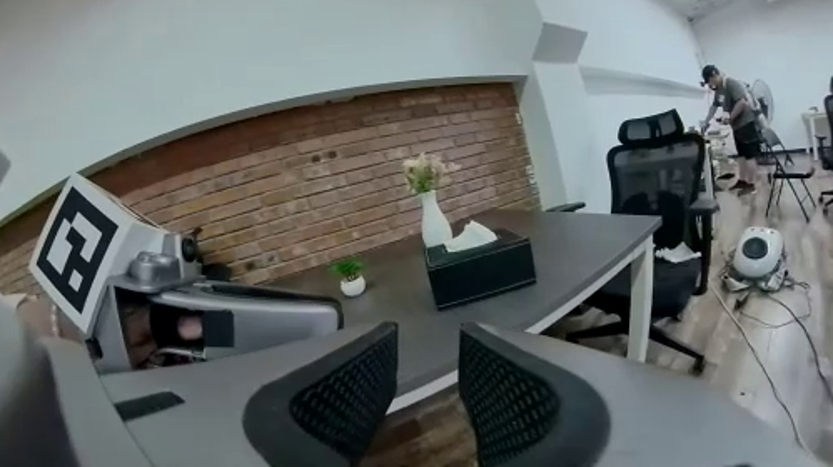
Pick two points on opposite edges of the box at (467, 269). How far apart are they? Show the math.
Actual size: about 20.3 cm
Endpoints: (429, 280), (532, 252)
Apparent size = sqrt((532 - 429)^2 + (280 - 252)^2) = 107 px
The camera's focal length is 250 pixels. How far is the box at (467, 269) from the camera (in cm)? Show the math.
Distance = focal length * actual size / apparent size = 250 * 20.3 / 107 = 47.4 cm
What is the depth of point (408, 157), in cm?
113.1
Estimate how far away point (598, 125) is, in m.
1.688
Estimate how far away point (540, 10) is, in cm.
102.6
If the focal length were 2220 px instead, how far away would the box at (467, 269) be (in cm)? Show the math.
Distance = focal length * actual size / apparent size = 2220 * 20.3 / 107 = 421.2 cm
